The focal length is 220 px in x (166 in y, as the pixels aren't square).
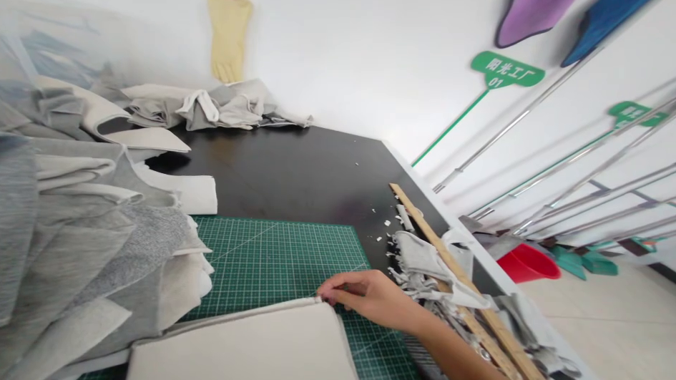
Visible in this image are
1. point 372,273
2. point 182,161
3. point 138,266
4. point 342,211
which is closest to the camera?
point 138,266

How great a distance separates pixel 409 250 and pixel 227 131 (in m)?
0.711

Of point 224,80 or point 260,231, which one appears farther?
point 224,80

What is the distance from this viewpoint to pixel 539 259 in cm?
171.7

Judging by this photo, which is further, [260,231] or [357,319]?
[260,231]

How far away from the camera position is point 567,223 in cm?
211.4

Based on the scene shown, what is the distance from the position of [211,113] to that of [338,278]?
703mm

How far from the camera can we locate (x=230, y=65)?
751 millimetres

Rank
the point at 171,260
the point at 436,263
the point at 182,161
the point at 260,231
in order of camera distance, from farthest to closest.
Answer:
the point at 182,161 > the point at 436,263 > the point at 260,231 > the point at 171,260

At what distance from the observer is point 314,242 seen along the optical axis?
0.393 meters

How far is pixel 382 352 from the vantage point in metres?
0.277

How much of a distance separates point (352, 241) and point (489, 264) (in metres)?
0.329

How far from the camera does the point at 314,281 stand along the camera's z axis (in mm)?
325

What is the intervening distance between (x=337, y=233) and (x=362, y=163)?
2.186 feet

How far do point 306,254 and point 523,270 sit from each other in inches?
76.24

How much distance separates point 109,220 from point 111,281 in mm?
66

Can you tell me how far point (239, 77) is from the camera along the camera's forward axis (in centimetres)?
77.9

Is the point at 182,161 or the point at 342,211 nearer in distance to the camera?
the point at 182,161

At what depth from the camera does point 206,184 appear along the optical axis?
39.8cm

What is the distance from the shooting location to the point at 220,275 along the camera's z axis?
0.274 metres

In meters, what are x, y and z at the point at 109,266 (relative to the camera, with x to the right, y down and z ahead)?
(-0.188, 0.084, 0.148)

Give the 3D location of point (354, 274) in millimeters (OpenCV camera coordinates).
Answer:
(20, 145, 285)

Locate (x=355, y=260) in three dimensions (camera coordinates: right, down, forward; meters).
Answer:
(0.029, 0.167, 0.394)
